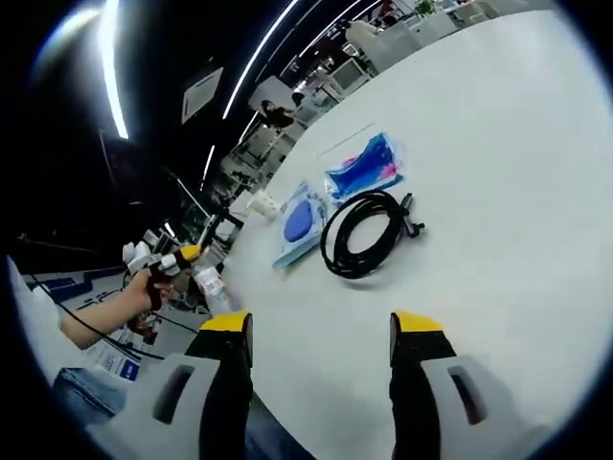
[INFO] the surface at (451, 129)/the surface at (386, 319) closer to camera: surface at (386, 319)
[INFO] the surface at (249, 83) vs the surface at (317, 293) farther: surface at (249, 83)
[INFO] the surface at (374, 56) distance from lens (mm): 1111
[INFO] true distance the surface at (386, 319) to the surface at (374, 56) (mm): 1734
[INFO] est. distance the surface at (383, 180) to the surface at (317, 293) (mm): 174
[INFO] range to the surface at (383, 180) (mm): 264
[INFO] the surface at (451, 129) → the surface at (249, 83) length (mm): 6025
